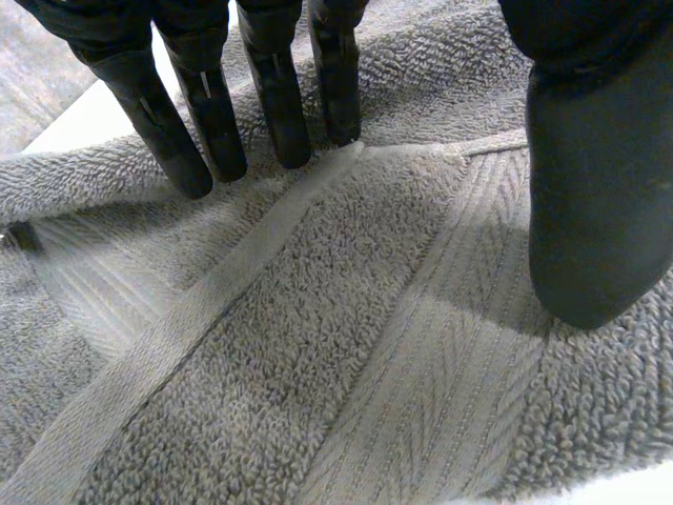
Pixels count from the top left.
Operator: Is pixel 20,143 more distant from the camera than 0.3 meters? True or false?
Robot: True.
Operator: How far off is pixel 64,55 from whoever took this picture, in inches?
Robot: Its depth is about 18.7 inches.
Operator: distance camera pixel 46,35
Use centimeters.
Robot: Estimated at 45.9 centimeters.
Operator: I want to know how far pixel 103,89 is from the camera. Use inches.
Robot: Around 18.6 inches.
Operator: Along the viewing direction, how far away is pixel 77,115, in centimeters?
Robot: Roughly 45.5 centimeters from the viewpoint.
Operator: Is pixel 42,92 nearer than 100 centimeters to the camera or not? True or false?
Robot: True.
